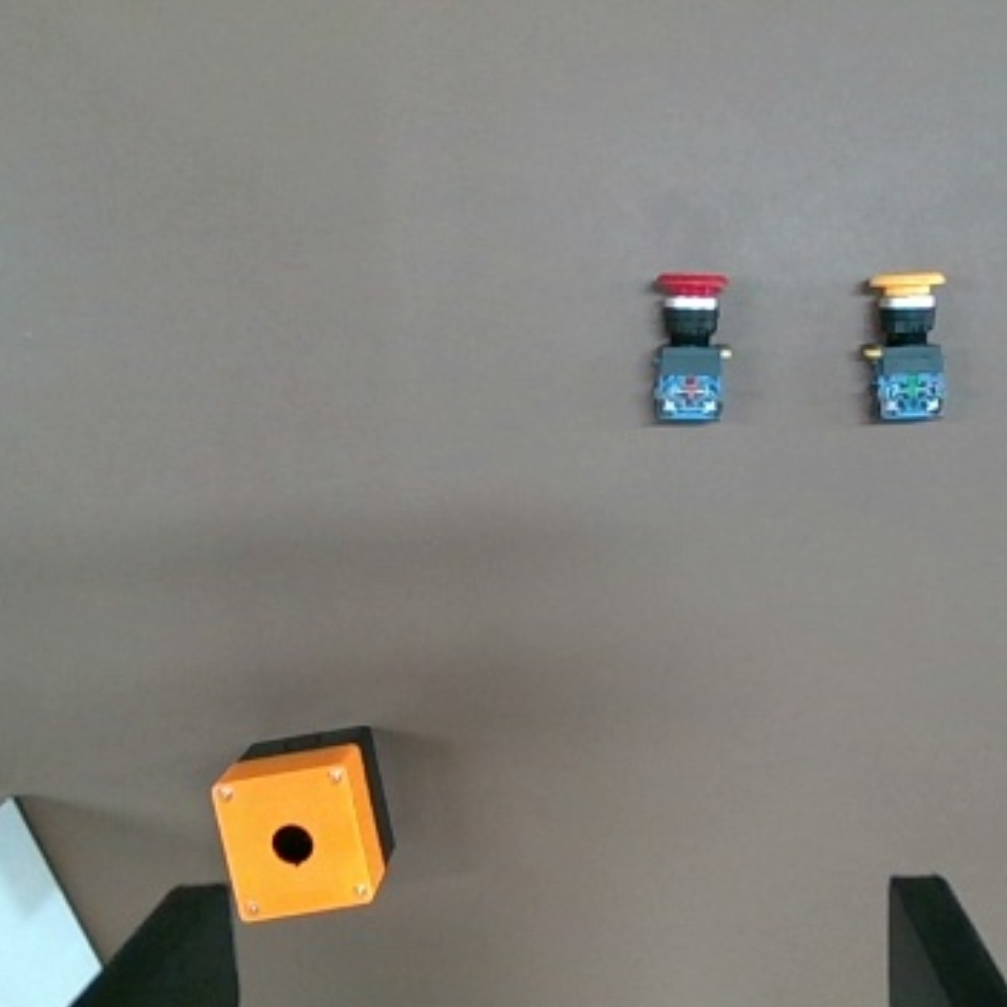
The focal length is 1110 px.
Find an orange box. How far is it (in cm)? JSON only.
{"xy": [299, 807], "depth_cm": 57.6}
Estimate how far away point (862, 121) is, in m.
0.59
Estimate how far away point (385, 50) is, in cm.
58.5
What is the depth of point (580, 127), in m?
0.59
